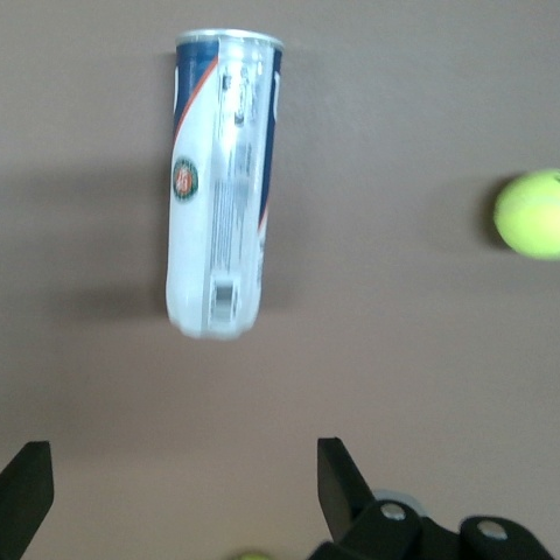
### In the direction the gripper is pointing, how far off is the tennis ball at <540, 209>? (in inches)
Roughly 6.5 in

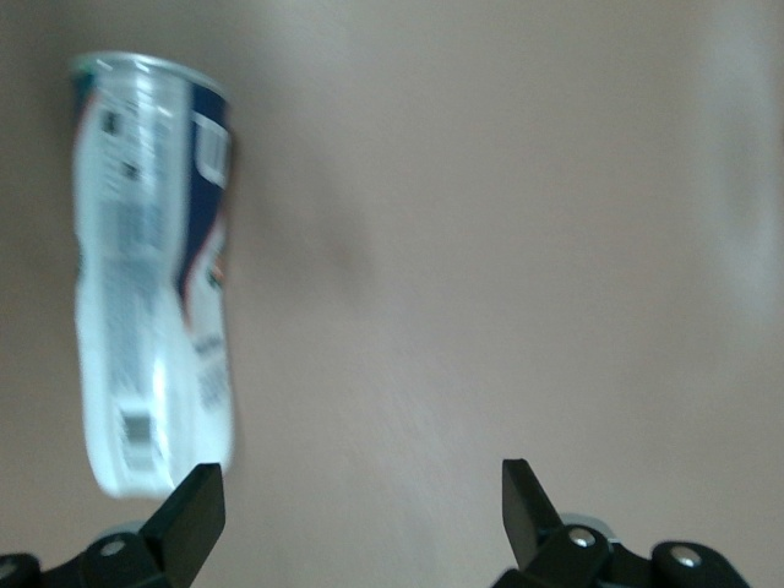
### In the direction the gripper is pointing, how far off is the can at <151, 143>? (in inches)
Roughly 2.8 in

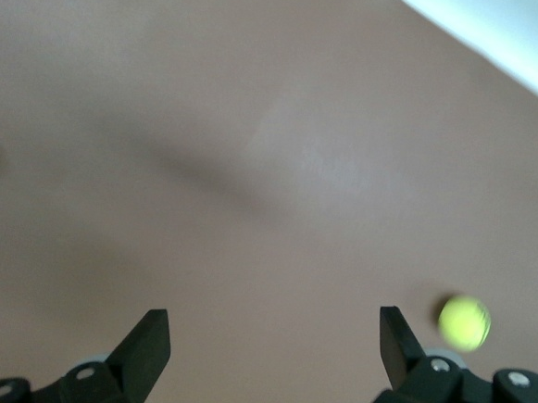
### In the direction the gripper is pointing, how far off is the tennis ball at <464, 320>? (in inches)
Roughly 12.3 in

